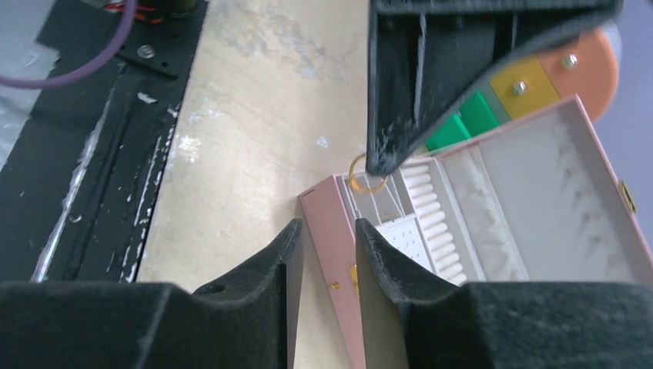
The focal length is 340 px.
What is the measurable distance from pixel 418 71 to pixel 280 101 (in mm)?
308

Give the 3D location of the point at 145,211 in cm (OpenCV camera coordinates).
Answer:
(-17.5, 2.0, 31.1)

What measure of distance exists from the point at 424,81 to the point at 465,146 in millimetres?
295

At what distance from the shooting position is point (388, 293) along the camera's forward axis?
66 millimetres

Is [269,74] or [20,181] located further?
[269,74]

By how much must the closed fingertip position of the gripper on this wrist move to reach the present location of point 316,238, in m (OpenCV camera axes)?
(-0.018, 0.042, 0.243)

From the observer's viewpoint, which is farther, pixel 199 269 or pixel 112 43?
pixel 199 269

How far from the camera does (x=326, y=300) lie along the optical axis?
0.39m

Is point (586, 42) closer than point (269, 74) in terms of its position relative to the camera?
No

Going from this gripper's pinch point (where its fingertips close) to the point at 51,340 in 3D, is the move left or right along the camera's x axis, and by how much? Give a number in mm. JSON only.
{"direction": "left", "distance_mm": 24}

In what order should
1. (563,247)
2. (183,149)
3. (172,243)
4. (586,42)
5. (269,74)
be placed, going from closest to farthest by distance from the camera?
1. (172,243)
2. (183,149)
3. (563,247)
4. (269,74)
5. (586,42)

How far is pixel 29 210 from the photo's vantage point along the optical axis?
0.26m

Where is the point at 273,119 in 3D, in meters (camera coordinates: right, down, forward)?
(-0.075, -0.089, 0.423)

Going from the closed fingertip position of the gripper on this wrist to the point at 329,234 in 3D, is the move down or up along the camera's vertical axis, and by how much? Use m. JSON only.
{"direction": "down", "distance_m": 0.034}

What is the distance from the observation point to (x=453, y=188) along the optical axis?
0.45 meters

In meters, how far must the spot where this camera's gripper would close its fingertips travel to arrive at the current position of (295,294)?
0.05

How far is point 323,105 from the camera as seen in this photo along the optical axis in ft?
1.56

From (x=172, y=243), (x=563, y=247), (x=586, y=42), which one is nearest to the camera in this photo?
(x=172, y=243)

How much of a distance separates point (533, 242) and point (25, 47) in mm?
554

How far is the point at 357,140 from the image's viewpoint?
1.621ft

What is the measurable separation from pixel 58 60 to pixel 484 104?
58.9cm

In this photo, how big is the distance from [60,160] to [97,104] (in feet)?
0.21

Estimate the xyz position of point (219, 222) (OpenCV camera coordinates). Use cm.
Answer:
(-11.9, 3.4, 34.8)

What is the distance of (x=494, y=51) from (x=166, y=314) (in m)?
0.17

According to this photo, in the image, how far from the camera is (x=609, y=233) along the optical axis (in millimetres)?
345

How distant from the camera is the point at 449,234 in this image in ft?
1.43

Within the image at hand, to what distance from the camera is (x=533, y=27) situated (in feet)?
0.46
